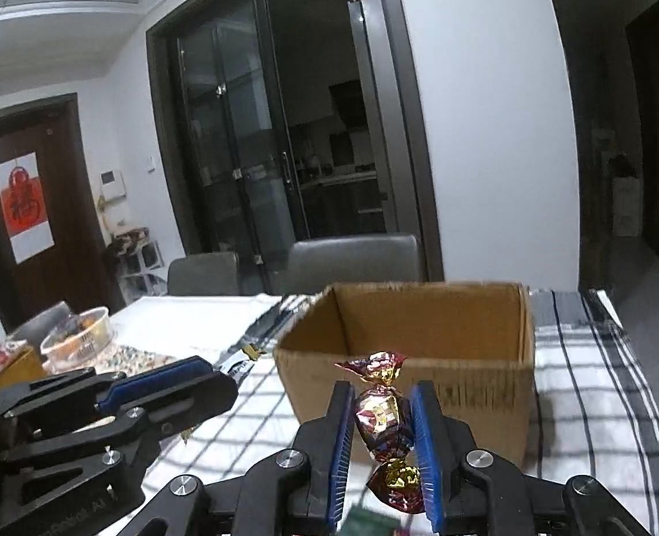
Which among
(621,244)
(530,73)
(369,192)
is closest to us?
(530,73)

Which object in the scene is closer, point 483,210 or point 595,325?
point 595,325

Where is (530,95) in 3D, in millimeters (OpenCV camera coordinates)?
(714, -663, 1056)

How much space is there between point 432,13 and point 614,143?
104.14 inches

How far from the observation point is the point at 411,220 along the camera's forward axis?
1582 millimetres

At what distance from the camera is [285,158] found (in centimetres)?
172.9

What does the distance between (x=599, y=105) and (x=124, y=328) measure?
3.89 metres

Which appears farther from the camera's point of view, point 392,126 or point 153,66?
point 153,66

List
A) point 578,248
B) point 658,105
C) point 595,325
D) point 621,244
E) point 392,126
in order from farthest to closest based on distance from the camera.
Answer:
point 621,244 → point 658,105 → point 392,126 → point 578,248 → point 595,325

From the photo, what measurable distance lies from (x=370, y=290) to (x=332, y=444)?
0.34 m

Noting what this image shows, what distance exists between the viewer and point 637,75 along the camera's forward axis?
1873mm

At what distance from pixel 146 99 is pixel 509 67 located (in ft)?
6.66

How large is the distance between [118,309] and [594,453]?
2695 millimetres

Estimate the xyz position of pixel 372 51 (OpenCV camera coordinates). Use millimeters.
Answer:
(164, -1026, 1444)

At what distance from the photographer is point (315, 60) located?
3387 millimetres

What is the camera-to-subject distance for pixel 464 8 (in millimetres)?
1025

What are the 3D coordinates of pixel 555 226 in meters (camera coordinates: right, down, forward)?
(0.881, -0.182, 1.191)

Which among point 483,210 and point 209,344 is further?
point 483,210

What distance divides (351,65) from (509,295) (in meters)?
3.62

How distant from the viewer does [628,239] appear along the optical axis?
245.2 centimetres

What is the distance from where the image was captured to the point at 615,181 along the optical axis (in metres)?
2.40

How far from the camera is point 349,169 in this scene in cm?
385.0

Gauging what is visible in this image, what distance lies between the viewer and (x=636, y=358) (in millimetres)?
339
